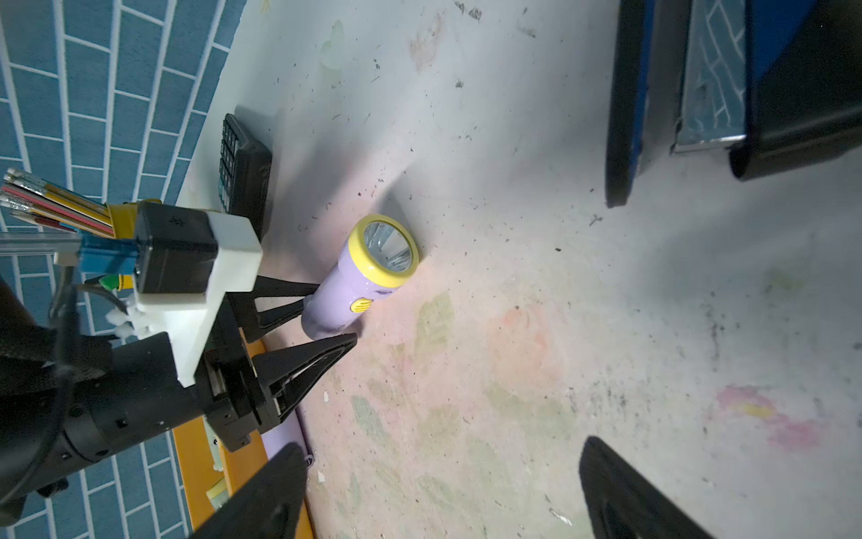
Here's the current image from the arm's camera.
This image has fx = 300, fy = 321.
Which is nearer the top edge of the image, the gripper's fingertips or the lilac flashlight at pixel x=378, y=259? The lilac flashlight at pixel x=378, y=259
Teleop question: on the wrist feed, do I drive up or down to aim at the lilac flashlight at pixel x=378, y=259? Up
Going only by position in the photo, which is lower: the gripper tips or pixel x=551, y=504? Pixel x=551, y=504
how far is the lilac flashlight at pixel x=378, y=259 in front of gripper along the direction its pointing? 11.6 cm
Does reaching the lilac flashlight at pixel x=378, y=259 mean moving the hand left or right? Left
